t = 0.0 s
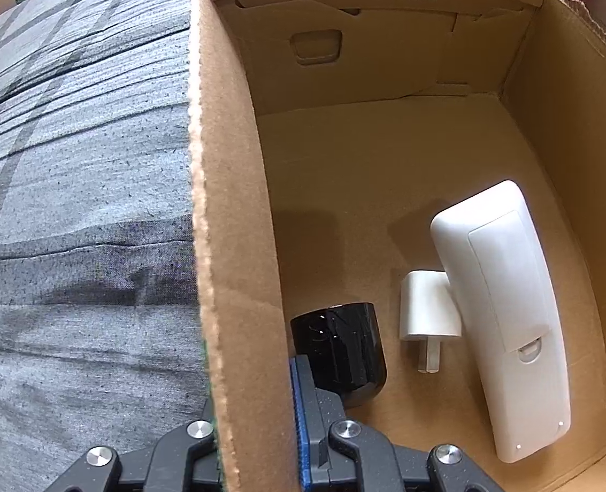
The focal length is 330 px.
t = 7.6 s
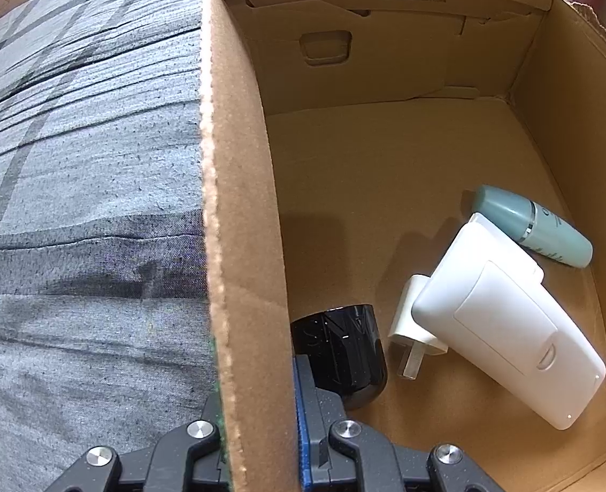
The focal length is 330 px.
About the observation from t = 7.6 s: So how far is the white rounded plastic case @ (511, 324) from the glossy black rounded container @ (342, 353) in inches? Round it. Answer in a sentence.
Going straight from the white rounded plastic case @ (511, 324) to the glossy black rounded container @ (342, 353) covers 3 inches.
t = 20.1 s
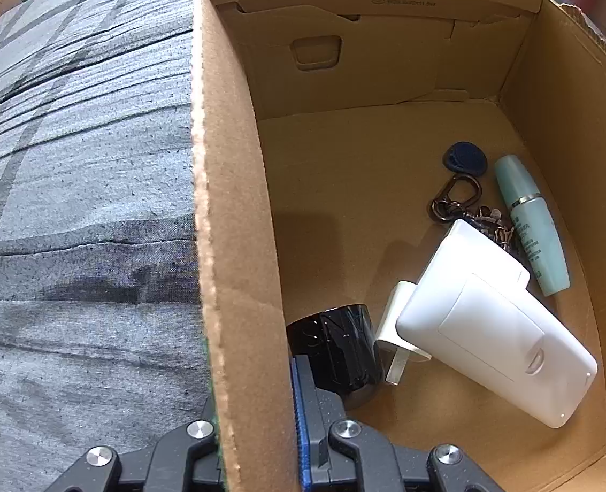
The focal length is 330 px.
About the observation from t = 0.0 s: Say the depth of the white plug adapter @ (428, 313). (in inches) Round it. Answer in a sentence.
From where the picture was taken, the white plug adapter @ (428, 313) is about 5 inches away.
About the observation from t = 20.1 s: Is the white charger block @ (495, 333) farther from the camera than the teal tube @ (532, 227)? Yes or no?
No.
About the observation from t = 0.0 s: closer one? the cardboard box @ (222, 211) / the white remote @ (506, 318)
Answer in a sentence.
Measured from the camera, the closer of the cardboard box @ (222, 211) and the white remote @ (506, 318) is the cardboard box.
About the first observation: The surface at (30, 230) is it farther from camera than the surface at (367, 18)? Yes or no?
Yes.
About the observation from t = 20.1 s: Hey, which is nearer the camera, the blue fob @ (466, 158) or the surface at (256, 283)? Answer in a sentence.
Of the blue fob @ (466, 158) and the surface at (256, 283), the lower depth value goes to the surface at (256, 283).
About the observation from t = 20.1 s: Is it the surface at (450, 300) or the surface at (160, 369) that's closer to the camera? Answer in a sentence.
Measured from the camera, the closer of the surface at (450, 300) and the surface at (160, 369) is the surface at (450, 300).
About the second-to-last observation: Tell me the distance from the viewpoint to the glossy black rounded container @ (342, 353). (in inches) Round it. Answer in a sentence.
The distance between the lens and the glossy black rounded container @ (342, 353) is 5 inches.
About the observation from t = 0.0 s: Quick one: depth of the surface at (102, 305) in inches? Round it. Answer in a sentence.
Looking through the camera, the surface at (102, 305) is about 6 inches away.
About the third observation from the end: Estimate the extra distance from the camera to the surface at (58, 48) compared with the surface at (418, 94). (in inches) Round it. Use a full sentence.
The distance from the camera to the surface at (58, 48) minus the distance to the surface at (418, 94) comes out to 4 inches.
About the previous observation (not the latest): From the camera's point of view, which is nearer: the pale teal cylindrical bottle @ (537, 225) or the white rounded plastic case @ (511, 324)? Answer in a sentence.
Checking the pale teal cylindrical bottle @ (537, 225) against the white rounded plastic case @ (511, 324), the one with less depth is the white rounded plastic case.
